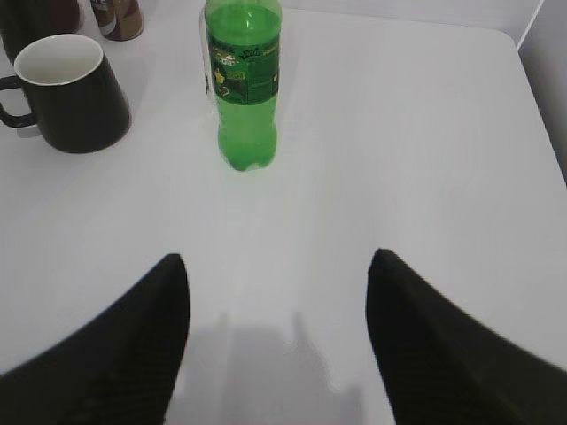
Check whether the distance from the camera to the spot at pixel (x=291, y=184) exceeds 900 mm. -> No
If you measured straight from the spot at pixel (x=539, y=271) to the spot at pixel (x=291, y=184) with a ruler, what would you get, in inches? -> 9.3 in
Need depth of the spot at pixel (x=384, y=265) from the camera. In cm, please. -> 10.7 cm
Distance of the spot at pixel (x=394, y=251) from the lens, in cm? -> 39.3 cm
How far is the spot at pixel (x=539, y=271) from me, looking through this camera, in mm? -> 386 mm
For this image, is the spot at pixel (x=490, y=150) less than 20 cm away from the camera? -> No
